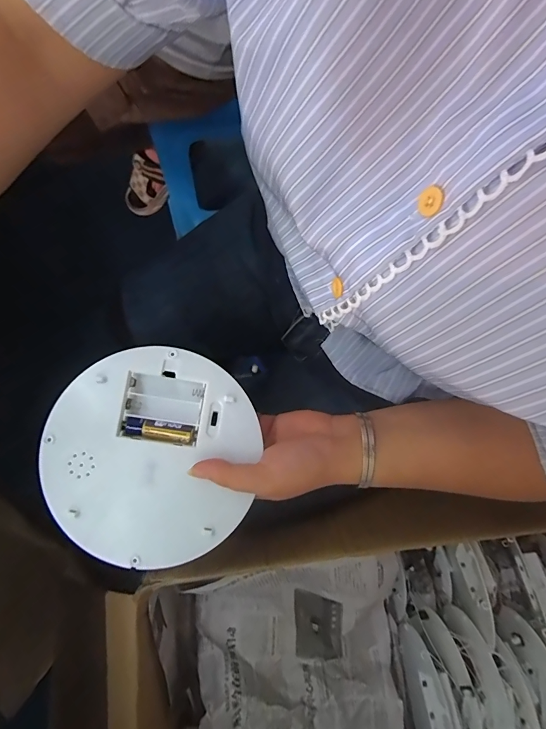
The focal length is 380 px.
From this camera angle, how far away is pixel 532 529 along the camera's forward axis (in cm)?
39.5

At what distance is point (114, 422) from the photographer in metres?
0.273

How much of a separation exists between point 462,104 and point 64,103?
0.676 ft

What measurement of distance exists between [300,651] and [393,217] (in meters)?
0.547

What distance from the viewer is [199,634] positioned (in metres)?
0.492

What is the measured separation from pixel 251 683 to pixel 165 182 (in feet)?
3.158

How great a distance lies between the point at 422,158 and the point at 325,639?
0.535 m

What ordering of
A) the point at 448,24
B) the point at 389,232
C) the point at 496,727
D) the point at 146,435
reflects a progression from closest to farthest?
the point at 448,24 < the point at 389,232 < the point at 146,435 < the point at 496,727

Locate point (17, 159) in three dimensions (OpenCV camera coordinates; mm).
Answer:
(-146, -117, 218)

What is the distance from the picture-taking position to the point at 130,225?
41.87 inches

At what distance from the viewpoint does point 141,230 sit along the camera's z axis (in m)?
1.075

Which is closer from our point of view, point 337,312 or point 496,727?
point 337,312

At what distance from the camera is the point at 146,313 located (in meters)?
0.529

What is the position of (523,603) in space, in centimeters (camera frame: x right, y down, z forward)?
(33.7, 32.0, 51.3)

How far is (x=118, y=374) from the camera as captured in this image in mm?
275

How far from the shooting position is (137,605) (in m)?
0.381

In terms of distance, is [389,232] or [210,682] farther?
[210,682]

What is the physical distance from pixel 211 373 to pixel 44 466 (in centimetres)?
13.0

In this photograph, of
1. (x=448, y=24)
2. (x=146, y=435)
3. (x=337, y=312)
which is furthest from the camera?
(x=146, y=435)

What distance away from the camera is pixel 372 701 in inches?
18.51

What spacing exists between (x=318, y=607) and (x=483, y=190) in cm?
48.8

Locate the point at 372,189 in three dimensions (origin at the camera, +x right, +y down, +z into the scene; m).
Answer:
(0.050, -0.088, 0.193)
